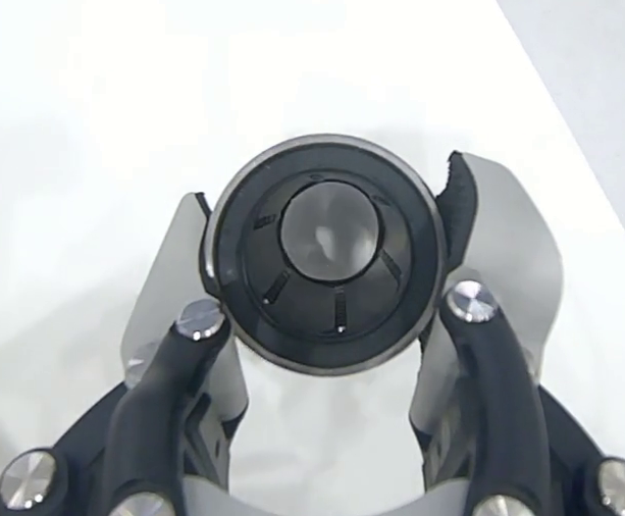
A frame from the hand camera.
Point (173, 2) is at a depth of 16.7 cm.
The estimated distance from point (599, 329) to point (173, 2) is 19.7 cm.
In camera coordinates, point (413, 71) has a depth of 16.5 cm.
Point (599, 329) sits 17.7 cm from the camera.
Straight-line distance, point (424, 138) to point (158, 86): 9.8 cm.
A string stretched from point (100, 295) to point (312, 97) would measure 10.8 cm.
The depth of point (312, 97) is 17.0 cm.
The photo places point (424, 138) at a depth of 16.9 cm.
